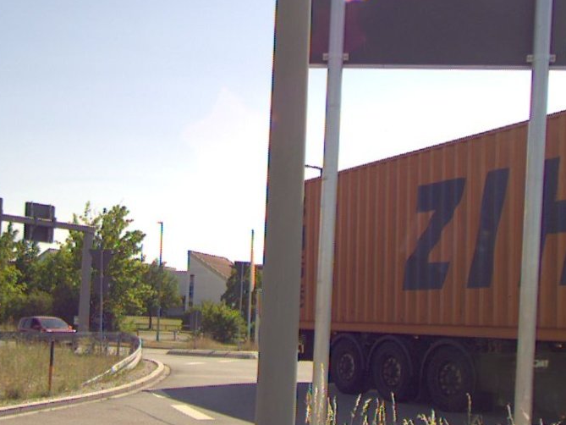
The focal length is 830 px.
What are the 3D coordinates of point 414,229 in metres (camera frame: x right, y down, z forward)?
(2.04, 0.29, 13.89)

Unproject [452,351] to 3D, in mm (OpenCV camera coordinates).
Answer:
(2476, 2026, 12950)

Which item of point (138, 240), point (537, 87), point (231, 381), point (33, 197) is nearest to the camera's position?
point (537, 87)

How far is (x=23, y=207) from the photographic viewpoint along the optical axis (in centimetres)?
4536

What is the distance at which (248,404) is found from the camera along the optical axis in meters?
11.8

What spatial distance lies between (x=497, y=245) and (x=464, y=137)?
68.5 inches

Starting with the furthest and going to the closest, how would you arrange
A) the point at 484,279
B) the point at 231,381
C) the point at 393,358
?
the point at 231,381 > the point at 393,358 > the point at 484,279

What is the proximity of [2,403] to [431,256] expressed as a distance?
6866mm

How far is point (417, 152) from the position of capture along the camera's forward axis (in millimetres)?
14013

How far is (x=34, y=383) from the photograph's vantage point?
503 inches

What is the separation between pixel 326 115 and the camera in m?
4.33

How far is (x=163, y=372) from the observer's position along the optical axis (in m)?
16.7

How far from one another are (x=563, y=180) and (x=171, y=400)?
5.85 meters

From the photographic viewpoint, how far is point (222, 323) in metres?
74.4

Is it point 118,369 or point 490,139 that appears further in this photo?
point 118,369

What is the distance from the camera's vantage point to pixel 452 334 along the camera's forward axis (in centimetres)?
1292

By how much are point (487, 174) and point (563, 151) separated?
1187mm

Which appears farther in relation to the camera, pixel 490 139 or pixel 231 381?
pixel 231 381

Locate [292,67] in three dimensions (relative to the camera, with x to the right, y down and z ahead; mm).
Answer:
(22, -519, 3242)

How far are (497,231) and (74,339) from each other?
1753 centimetres

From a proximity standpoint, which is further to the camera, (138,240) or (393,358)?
(138,240)

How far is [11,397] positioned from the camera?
1138 centimetres

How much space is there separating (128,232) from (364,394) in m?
51.2
